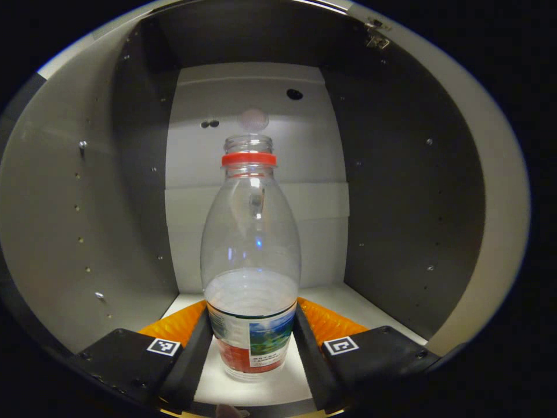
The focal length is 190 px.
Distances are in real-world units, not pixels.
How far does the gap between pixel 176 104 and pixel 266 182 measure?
37.5 centimetres

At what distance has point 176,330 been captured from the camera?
0.246 ft

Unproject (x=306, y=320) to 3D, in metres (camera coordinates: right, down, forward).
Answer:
(0.021, 0.082, 0.101)

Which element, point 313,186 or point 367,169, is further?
point 313,186

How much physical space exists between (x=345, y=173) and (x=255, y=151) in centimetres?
31.0

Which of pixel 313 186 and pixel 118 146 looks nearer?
pixel 118 146

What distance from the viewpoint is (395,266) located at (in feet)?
0.721

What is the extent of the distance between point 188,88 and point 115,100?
0.825ft

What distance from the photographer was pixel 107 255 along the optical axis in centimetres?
12.6

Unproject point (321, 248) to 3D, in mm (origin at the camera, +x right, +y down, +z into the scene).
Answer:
(88, 88, 358)

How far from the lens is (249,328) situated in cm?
8.4

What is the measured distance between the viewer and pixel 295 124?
0.347 m

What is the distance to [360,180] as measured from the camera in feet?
1.033

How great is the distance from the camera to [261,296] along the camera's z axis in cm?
8.8

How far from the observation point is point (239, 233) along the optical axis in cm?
9.2

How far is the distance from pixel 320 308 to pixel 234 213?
0.098 m

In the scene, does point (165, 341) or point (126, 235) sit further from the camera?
point (126, 235)
